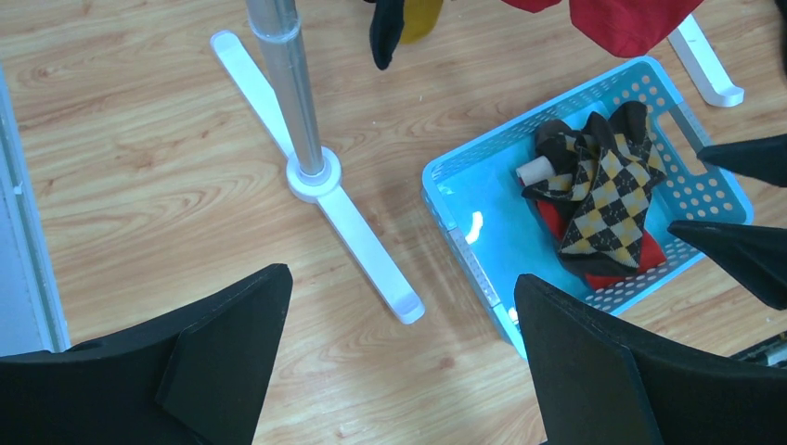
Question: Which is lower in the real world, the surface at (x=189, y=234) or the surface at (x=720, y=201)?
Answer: the surface at (x=189, y=234)

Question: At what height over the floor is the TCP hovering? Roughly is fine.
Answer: 288 mm

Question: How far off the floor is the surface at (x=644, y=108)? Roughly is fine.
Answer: 59 mm

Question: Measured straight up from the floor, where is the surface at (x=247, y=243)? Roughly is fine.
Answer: 0 mm

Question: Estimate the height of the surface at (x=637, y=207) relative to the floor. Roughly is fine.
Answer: 80 mm

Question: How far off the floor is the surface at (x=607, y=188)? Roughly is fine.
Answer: 91 mm

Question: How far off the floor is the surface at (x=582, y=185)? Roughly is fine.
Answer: 92 mm

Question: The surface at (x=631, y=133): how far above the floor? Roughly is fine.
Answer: 53 mm

